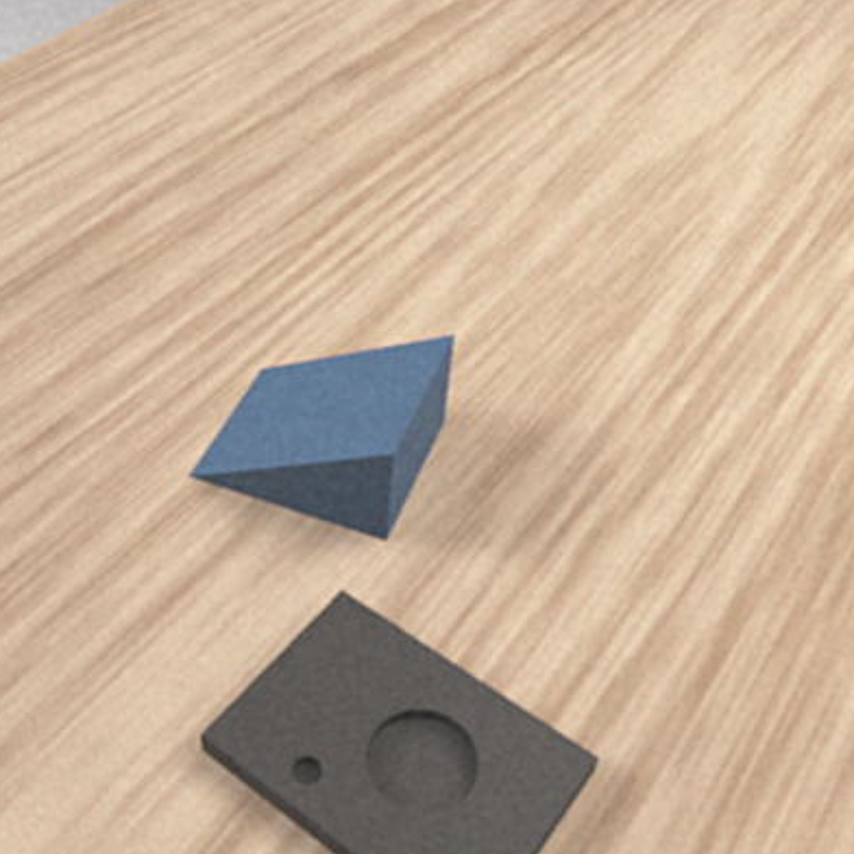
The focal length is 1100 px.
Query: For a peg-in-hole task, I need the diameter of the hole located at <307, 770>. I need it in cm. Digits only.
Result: 1.0
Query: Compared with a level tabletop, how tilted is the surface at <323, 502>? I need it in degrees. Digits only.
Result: 90
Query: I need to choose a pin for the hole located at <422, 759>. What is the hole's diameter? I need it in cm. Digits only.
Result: 3.6
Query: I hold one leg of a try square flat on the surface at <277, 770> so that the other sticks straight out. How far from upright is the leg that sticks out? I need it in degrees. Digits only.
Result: 0
